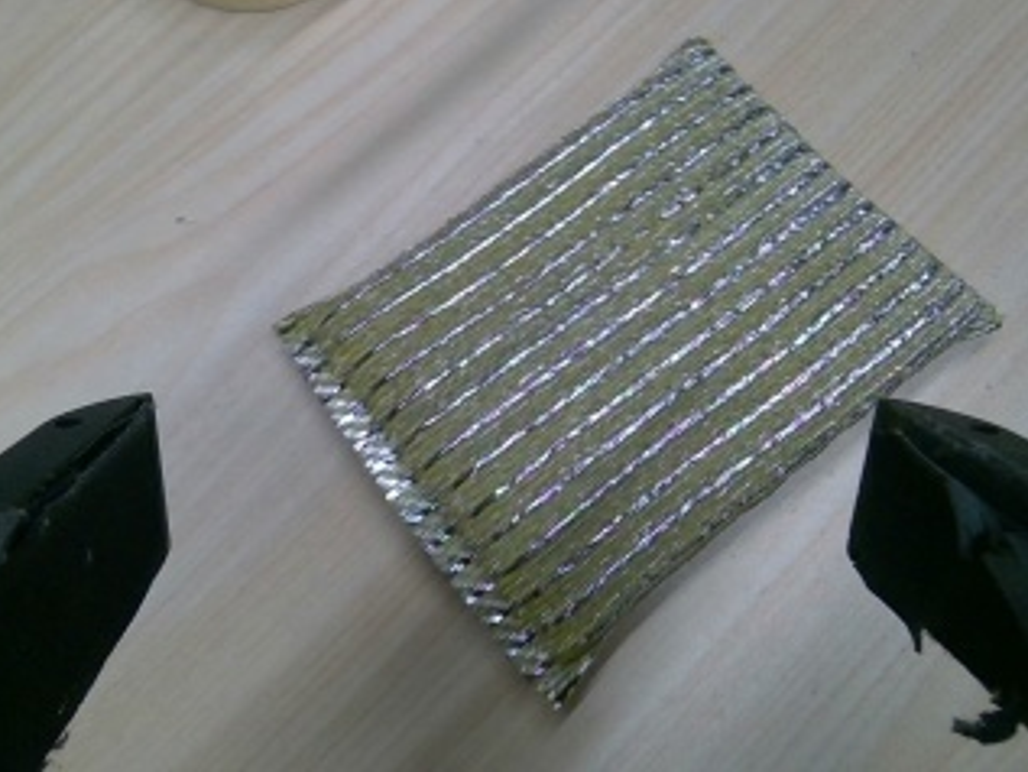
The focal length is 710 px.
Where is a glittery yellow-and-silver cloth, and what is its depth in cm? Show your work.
Location: (617, 348)
Endpoints: (406, 523), (823, 163)
Apparent size = sqrt((823 - 406)**2 + (523 - 163)**2) = 551 px
Physical size ~ 12.9 cm
Depth = focal length * physical size / apparent size = 710 * 12.9 / 551 = 16.6 cm
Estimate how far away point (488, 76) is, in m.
0.177
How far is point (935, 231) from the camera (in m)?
0.162
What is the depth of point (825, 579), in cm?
14.7
